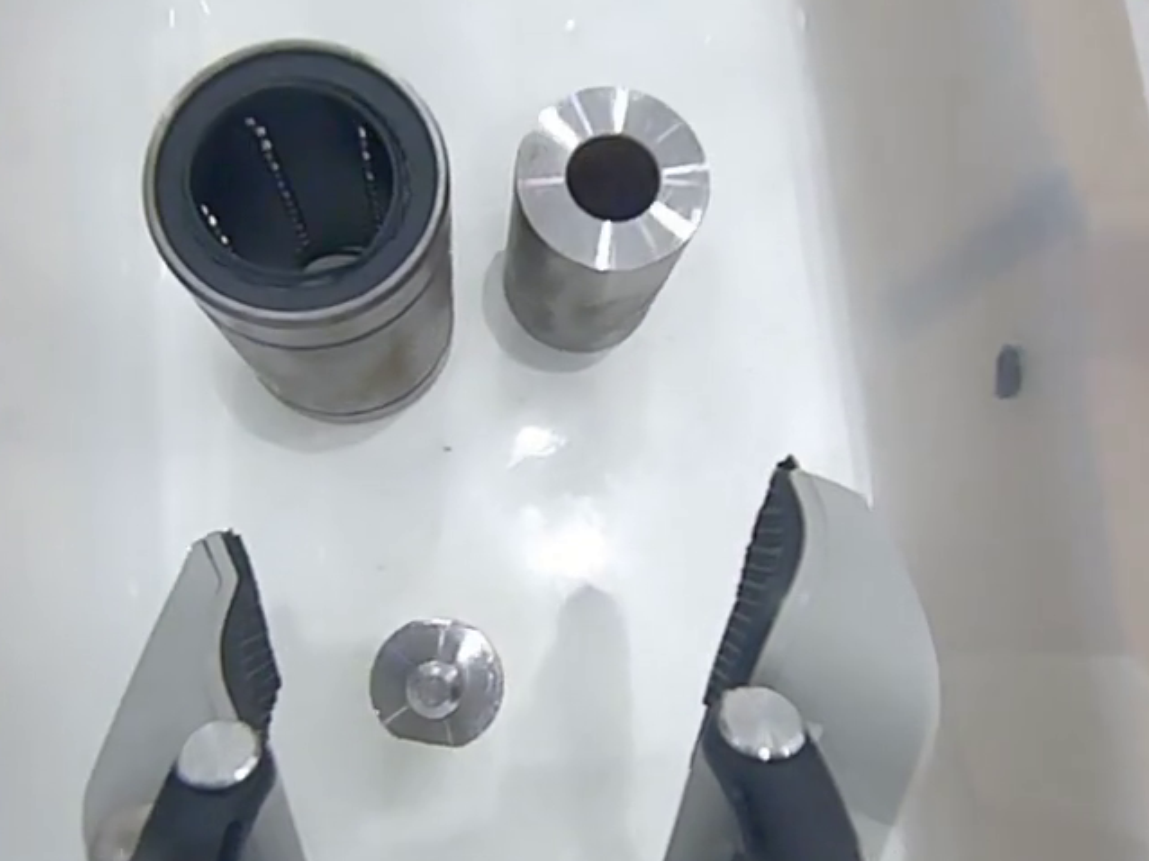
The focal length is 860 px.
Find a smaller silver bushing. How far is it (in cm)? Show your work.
Position in the image: (613, 188)
Edges: (512, 210), (696, 230)
Size in pixels = √((696 − 512)² + (230 − 210)²) = 185 px
Real size ≈ 3.6 cm
Distance from the camera = focal length × real size ÷ size in pixels = 860 × 3.6 ÷ 185 = 16.7 cm
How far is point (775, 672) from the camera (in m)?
0.097
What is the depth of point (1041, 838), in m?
0.163
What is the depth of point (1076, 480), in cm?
14.7
